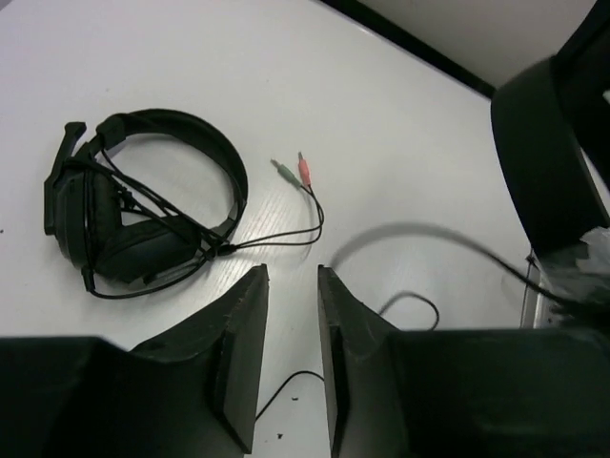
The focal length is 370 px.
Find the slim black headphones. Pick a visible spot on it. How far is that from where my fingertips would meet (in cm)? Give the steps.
Where the fingertips would meet: at (291, 276), depth ≈ 14.9 cm
Slim black headphones: at (88, 196), depth ≈ 30.0 cm
Forward = object depth − fingertip depth = 30.0 − 14.9 = 15.1 cm
Right of the fingertips ≈ -17.2 cm
Down from the fingertips ≈ -4.6 cm
Total distance = √(forward² + right² + down²) = √(15.1² + (-17.2)² + (-4.6)²) = 23.3 cm
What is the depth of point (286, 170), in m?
0.432
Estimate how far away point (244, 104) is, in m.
0.453
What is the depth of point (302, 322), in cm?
38.5
